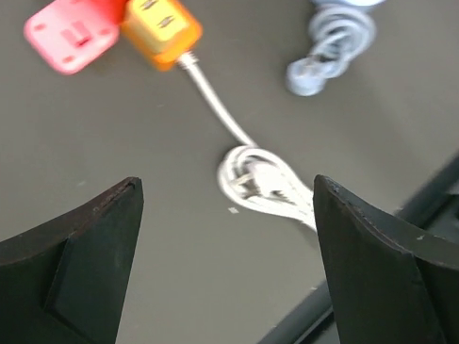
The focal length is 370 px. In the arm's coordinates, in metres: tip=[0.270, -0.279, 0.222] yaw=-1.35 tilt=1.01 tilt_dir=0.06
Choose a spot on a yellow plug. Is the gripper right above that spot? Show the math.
Yellow plug: at (159, 26)
Spot straight below the gripper: (176, 183)
Gap right in the image ≈ -0.023 m
Gap up in the image ≈ 0.117 m
Image right, in the arm's axes = (cos(yaw), sin(yaw)) = (cos(-1.35), sin(-1.35)) = (0.219, -0.976)
Image up, in the arm's axes = (-sin(yaw), cos(yaw)) = (0.976, 0.219)
Move = gap right · image right + gap up · image up = -0.023 · (0.219, -0.976) + 0.117 · (0.976, 0.219) = (0.109, 0.048) m
Target = tip + move = (0.270, -0.279) + (0.109, 0.048) = (0.379, -0.231) m
Length of the move = √(0.109² + 0.048²) = 0.119 m
Lined up (within 0.02 m)? 0.119 ≥ 0.02, so no
